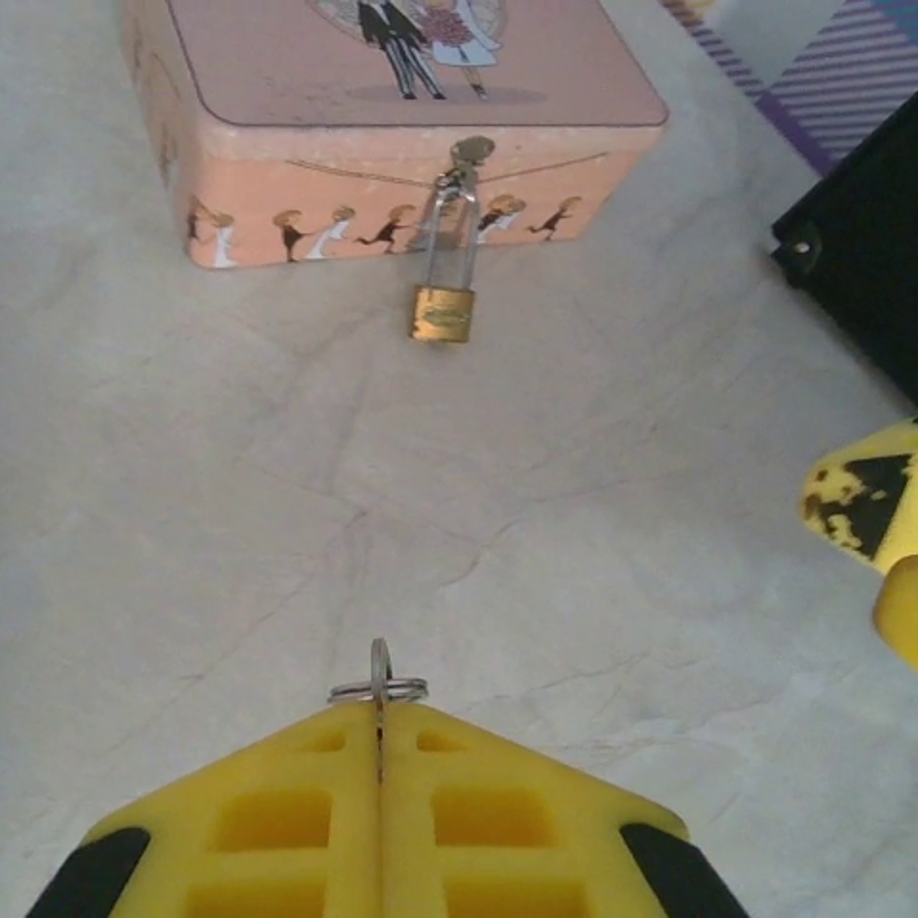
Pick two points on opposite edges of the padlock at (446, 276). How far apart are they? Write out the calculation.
True size ≈ 7.3 cm
Endpoints: (441, 341), (455, 186)
Size in pixels = √((455 − 441)² + (341 − 186)²) = 156 px
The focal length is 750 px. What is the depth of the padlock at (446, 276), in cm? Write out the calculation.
Distance = focal length × true size / size in pixels = 750 × 7.3 / 156 = 35.1 cm
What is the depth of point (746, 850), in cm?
31.3
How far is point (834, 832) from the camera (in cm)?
32.8
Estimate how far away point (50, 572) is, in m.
0.278
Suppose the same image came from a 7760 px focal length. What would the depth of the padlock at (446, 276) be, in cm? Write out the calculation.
Distance = focal length × true size / size in pixels = 7760 × 7.3 / 156 = 363.1 cm
